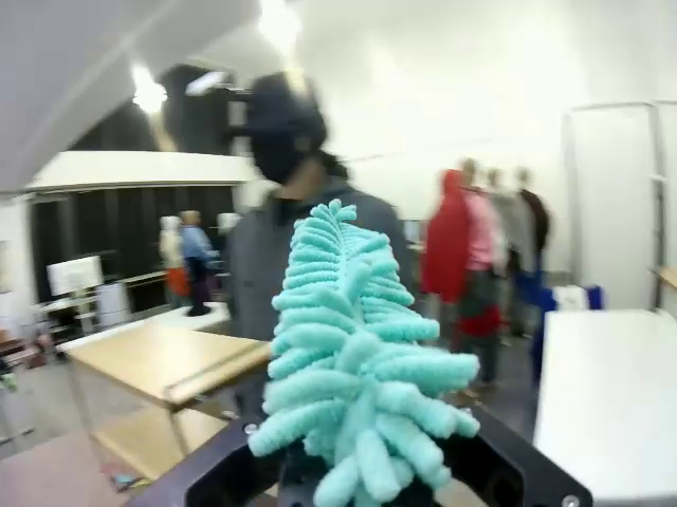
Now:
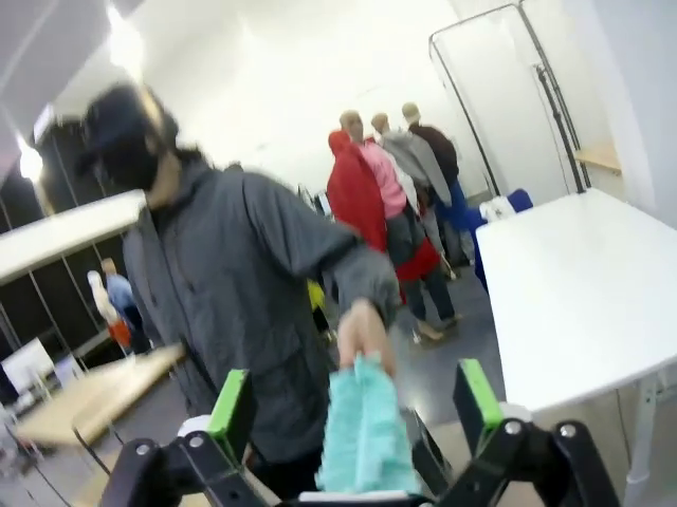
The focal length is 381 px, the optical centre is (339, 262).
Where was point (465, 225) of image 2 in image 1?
[537, 302]
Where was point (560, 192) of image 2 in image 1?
[633, 303]
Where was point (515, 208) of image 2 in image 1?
[590, 305]
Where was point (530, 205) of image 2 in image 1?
[603, 307]
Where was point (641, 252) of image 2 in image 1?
out of view
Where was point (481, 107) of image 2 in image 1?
[590, 195]
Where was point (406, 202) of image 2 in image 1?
[492, 260]
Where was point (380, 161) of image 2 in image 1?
[481, 213]
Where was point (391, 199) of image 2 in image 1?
[480, 253]
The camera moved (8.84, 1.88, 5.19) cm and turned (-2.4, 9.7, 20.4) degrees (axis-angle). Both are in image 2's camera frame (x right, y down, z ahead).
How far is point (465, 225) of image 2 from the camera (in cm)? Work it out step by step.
Same point in image 1: (537, 302)
Lens distortion: too large to triangulate
Depth ≈ 335.2 cm
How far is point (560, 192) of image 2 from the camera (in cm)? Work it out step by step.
Same point in image 1: (633, 303)
Lens distortion: too large to triangulate
Depth ≈ 316.2 cm
